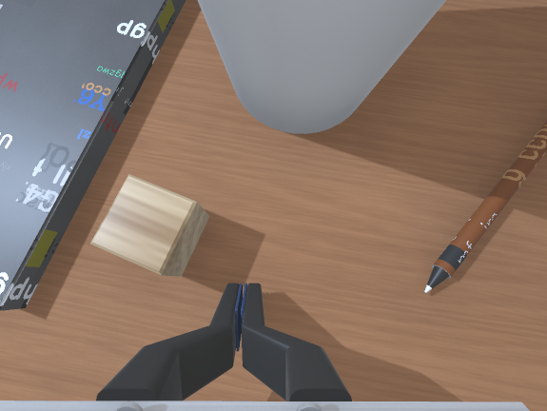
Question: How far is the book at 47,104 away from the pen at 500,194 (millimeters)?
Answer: 187 mm.

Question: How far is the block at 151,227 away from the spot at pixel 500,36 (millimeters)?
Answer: 182 mm.

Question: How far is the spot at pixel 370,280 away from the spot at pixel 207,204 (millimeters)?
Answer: 72 mm.

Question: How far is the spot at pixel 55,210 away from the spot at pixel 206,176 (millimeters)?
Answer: 58 mm.

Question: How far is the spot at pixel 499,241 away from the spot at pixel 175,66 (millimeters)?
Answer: 160 mm.

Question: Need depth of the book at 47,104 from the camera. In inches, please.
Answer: 5.0 in.

